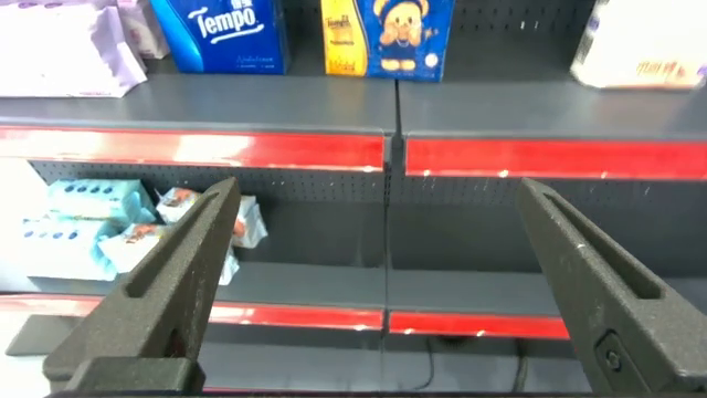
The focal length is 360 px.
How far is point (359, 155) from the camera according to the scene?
409 mm

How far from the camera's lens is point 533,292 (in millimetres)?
724

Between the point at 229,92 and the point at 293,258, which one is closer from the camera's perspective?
the point at 229,92

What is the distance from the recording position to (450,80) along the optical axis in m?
0.497

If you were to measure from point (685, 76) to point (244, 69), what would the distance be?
0.577m

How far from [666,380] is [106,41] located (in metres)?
0.593

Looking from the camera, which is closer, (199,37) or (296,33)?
(199,37)

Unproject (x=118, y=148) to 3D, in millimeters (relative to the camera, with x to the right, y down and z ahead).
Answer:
(-285, -69, 434)

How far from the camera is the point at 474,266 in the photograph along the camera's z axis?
0.769 metres

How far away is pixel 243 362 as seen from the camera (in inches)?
39.03

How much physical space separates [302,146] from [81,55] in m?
0.312

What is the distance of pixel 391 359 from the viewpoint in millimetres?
1014

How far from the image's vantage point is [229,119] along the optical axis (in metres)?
0.419

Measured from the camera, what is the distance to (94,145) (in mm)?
436

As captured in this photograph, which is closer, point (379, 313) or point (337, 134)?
point (337, 134)

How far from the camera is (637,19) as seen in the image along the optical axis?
16.29 inches

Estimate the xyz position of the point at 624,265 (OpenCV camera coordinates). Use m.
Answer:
(0.065, 0.014, 0.087)

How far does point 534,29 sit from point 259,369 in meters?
1.018

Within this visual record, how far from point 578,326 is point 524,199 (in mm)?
45

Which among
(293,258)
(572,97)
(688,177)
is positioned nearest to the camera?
(688,177)

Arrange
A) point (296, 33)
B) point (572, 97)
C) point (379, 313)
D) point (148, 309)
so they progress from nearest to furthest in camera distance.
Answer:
1. point (148, 309)
2. point (572, 97)
3. point (296, 33)
4. point (379, 313)

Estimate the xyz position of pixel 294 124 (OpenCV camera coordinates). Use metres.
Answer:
(-0.068, -0.092, 0.408)

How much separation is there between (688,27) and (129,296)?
0.591m
